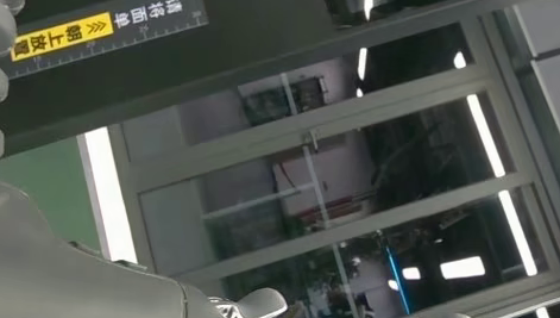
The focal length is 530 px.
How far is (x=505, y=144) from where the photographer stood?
119.47 inches

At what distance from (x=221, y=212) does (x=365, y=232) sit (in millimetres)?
932

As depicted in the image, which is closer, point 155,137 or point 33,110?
point 33,110

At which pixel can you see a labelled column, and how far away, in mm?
(194, 26), 513 mm

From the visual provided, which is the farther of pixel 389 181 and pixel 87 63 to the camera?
pixel 389 181

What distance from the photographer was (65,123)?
53.0 cm

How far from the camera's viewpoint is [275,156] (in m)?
3.45

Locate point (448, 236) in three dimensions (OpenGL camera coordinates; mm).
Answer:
(1019, -466, -3071)

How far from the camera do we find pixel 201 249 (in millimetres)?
3372

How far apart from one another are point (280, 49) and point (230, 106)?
3085mm

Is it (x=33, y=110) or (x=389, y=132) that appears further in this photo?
(x=389, y=132)

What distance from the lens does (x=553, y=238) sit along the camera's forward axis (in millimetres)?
2818

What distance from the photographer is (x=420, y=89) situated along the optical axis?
128.32 inches

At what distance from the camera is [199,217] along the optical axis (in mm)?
3436

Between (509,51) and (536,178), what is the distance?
2.701 ft

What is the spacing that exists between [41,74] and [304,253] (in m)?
2.79

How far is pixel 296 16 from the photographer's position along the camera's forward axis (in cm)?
50.3

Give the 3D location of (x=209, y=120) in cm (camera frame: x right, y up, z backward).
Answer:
(-44.6, 24.6, -354.7)
